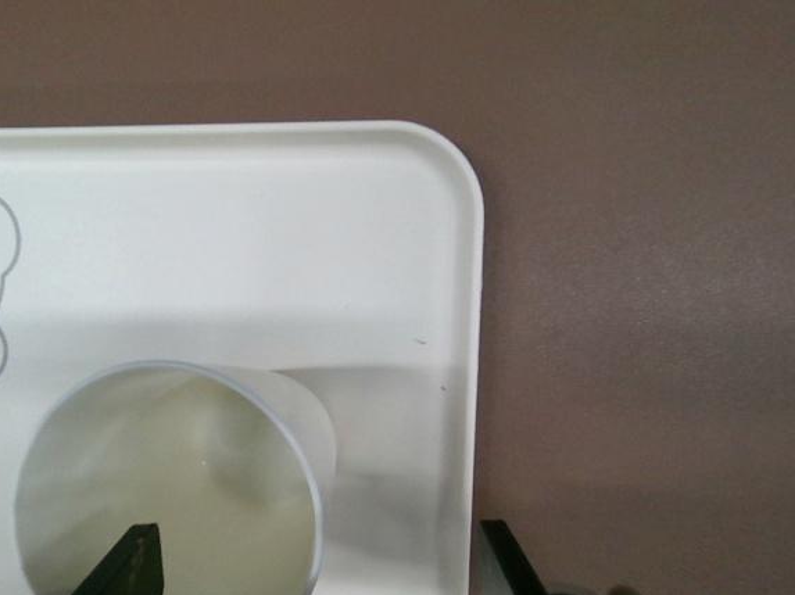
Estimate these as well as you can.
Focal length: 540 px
<question>Which way should you move, and how far in each direction, so you point directly at the cream bear tray at (255, 236)? Roughly is fine. Write numbers in words.</question>
<answer>three centimetres left, then nine centimetres up</answer>
<question>camera to the cream bear tray at (255, 236) distance pls
Roughly is fine. Write numbers in words.</question>
<answer>twenty-one centimetres</answer>
